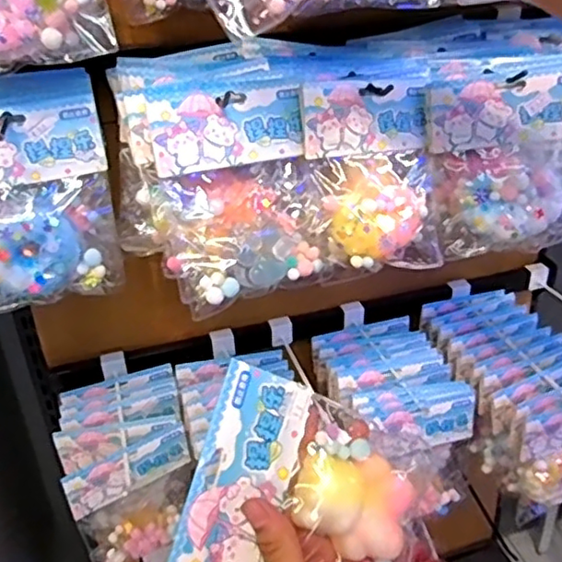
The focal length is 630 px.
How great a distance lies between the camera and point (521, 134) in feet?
1.726

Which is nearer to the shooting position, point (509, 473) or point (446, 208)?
point (446, 208)

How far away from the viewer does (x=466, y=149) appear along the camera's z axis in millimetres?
533

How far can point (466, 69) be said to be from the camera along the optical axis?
1.783ft

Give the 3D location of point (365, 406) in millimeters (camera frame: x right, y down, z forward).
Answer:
(88, 131, 669)

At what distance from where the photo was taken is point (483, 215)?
0.547 meters

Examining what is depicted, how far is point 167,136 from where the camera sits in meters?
0.448

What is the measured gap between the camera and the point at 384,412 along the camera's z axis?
0.666 meters

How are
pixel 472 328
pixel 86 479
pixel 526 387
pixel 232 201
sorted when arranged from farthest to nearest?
pixel 472 328 → pixel 526 387 → pixel 86 479 → pixel 232 201

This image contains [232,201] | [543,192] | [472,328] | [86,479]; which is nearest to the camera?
[232,201]

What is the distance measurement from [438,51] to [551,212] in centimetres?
18.1

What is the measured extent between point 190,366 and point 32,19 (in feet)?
1.423

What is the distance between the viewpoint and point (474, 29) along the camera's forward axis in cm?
61.8

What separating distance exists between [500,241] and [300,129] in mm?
204

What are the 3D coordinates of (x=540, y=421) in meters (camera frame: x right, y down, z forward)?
(0.262, 0.141, 0.652)

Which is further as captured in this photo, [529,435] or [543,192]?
[529,435]

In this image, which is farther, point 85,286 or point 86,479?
point 86,479

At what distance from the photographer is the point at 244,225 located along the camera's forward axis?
474mm

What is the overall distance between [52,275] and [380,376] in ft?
1.258

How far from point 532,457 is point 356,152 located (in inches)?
15.28

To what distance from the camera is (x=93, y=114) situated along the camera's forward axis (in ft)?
1.578

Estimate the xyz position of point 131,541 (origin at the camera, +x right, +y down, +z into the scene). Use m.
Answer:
(-0.157, 0.272, 0.671)

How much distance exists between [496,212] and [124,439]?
42.0cm
